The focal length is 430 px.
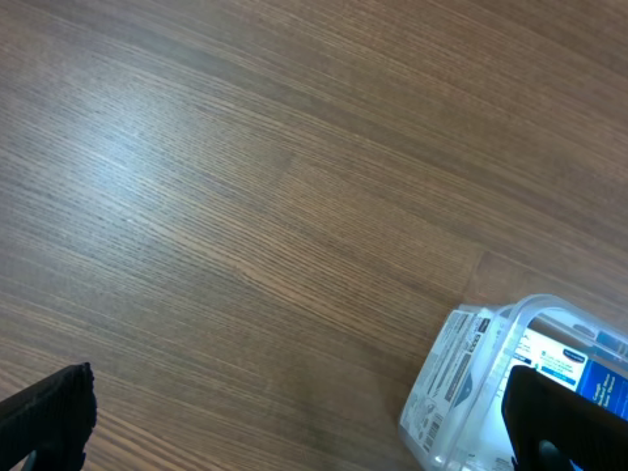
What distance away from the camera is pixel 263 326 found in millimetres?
302

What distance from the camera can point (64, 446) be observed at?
0.083 m

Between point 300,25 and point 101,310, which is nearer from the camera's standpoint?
point 101,310

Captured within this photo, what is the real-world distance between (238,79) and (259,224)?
110mm

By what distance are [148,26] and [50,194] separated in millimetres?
141

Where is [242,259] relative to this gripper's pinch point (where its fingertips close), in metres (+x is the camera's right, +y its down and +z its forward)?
(-0.048, -0.017, 0.208)

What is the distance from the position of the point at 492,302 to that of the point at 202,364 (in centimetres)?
22.0

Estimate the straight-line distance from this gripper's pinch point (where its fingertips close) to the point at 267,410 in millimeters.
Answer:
223

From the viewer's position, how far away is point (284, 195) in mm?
311

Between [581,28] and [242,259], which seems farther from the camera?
[581,28]

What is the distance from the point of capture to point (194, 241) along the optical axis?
30.0cm

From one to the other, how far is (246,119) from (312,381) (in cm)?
19.6

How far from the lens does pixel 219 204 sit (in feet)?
0.999

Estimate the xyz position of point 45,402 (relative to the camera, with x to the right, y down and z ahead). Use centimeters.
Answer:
(-5.0, 3.1, 7.6)

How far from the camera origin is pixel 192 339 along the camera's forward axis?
294mm

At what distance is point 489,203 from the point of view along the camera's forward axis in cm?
33.2

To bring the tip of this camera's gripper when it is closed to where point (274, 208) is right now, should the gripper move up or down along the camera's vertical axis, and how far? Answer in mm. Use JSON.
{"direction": "up", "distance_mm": 53}

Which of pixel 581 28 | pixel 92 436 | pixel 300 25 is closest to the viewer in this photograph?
pixel 92 436

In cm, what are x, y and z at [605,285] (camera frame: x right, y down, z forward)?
(23.0, 4.0, 34.0)

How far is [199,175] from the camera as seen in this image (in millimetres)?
304

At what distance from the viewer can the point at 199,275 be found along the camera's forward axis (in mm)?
299

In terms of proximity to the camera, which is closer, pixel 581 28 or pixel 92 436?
pixel 92 436

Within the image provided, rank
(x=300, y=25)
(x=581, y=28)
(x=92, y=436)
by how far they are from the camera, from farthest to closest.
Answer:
(x=581, y=28)
(x=300, y=25)
(x=92, y=436)

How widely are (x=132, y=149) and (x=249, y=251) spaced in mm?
111

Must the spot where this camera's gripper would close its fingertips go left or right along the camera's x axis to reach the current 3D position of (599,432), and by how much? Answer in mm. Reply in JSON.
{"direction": "right", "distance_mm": 48}

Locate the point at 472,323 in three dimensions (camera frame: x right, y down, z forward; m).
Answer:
(0.101, 0.056, 0.273)

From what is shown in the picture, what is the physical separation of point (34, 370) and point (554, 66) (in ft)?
1.490
